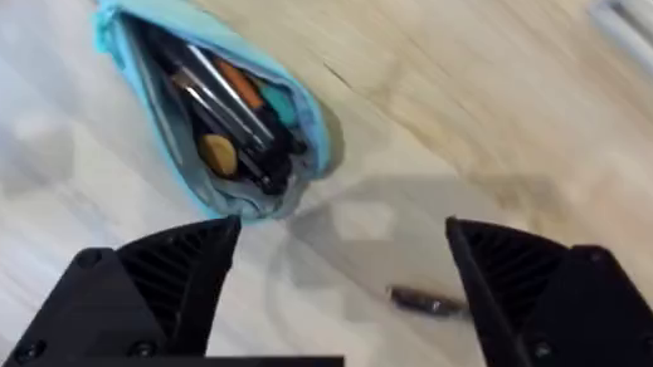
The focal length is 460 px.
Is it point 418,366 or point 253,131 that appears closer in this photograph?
point 253,131

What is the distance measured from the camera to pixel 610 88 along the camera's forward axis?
41.0cm

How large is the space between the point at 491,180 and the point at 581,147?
0.087 meters

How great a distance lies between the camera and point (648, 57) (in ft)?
1.301

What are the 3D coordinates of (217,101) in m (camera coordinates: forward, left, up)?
(0.392, 0.092, 0.070)

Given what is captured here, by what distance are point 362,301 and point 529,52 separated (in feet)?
0.896

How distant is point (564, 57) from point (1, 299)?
56.6cm

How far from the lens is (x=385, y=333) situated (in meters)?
0.423

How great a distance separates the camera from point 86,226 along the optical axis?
1.425ft

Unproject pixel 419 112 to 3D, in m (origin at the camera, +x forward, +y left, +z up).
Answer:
(0.419, -0.085, 0.065)

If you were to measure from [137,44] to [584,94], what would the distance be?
0.383 m

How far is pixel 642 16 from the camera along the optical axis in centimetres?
38.1

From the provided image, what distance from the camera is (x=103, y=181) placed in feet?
1.421

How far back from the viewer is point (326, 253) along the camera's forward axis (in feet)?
1.392

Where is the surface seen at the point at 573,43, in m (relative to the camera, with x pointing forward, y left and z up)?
(0.411, -0.223, 0.127)

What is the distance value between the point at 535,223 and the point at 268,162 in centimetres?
24.7

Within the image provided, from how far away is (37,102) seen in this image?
43.5 cm

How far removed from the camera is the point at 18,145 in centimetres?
43.7

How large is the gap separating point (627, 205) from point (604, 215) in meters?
0.022
